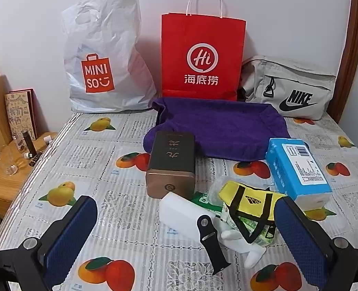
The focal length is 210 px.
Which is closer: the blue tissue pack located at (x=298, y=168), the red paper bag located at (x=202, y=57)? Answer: the blue tissue pack
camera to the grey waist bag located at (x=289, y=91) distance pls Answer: 57.0 cm
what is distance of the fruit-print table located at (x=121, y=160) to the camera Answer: 43.9 cm
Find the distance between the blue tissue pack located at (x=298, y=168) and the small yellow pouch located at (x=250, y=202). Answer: 13.6 cm
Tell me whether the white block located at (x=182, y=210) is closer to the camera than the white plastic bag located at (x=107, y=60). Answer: yep
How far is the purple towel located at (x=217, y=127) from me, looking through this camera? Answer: 54.7 cm
